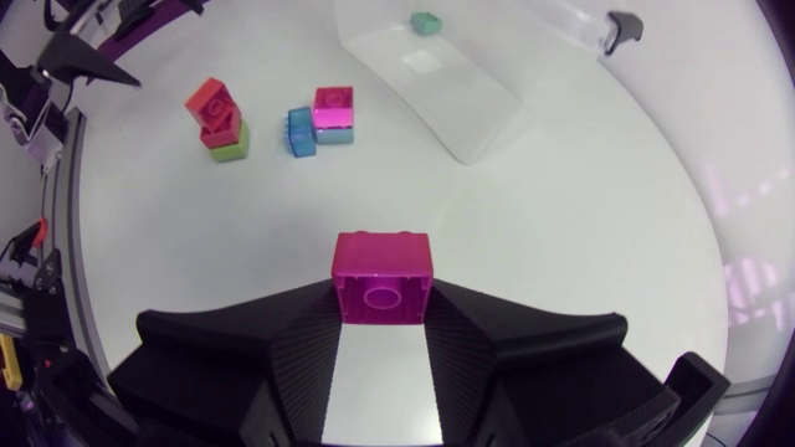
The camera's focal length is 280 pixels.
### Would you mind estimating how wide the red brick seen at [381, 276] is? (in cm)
That'd be about 3.3 centimeters.

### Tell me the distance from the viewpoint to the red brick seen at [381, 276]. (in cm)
That's 8.9 centimeters.

